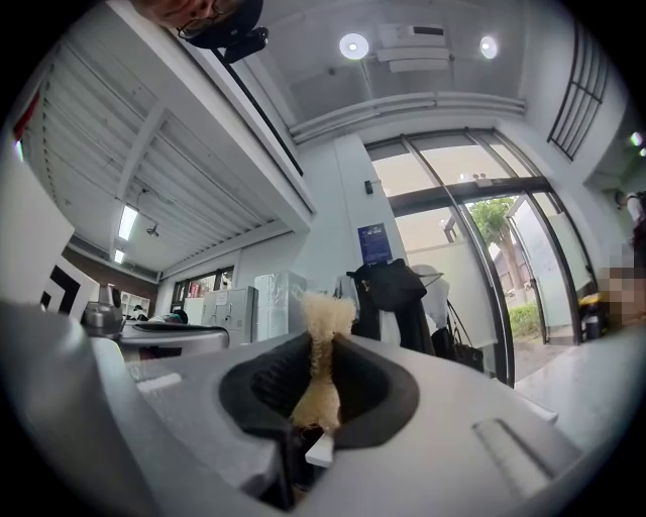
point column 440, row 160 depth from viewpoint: 2.19 metres
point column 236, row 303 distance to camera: 1.43 metres
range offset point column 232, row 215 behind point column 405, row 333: 1.18 metres
